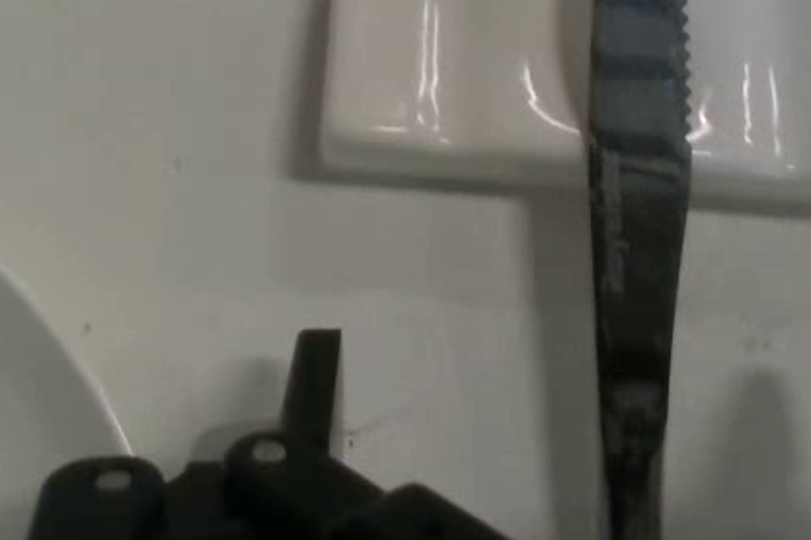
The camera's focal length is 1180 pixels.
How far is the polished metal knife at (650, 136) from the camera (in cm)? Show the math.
Real size ≈ 1.6 cm
Endpoints: (589, 136), (687, 136)
Size in the image = 687 - 589 = 98 px
Distance from the camera = focal length × real size / size in the image = 1180 × 1.6 / 98 = 19.3 cm
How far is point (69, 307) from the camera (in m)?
0.20
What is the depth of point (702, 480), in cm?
20.5
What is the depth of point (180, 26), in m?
0.21
